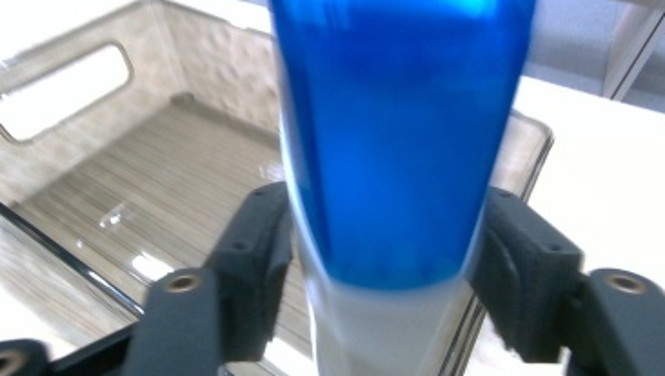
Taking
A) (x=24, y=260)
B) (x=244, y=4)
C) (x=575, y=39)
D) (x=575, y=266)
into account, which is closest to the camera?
(x=575, y=266)

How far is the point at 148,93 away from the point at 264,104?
0.089m

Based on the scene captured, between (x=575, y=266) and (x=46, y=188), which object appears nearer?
(x=575, y=266)

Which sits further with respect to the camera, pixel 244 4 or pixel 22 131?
pixel 244 4

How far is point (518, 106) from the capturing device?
1.031ft

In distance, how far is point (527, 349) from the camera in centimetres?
7.4

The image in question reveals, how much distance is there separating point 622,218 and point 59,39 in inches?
13.77

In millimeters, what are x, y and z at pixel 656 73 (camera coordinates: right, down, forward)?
(1374, -485, 1625)

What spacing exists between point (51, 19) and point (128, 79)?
227 mm

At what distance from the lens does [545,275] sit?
0.228ft

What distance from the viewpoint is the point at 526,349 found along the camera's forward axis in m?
0.075

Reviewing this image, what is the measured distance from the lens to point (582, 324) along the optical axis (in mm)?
66

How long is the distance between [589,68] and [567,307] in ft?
6.506

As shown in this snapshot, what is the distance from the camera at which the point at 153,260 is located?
0.715ft

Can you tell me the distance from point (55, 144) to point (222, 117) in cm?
10.7

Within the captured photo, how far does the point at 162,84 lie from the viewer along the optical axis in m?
0.296

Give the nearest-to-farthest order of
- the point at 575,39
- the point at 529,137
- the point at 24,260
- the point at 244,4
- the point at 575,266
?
1. the point at 575,266
2. the point at 529,137
3. the point at 24,260
4. the point at 244,4
5. the point at 575,39

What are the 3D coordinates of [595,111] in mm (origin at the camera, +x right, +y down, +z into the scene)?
(210, -61, 308)

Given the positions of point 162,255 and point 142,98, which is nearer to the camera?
point 162,255

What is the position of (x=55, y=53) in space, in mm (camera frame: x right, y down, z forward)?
(-158, -77, 226)

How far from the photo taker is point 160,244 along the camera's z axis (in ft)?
0.738

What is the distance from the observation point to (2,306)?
201 mm

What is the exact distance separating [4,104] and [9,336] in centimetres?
12.8
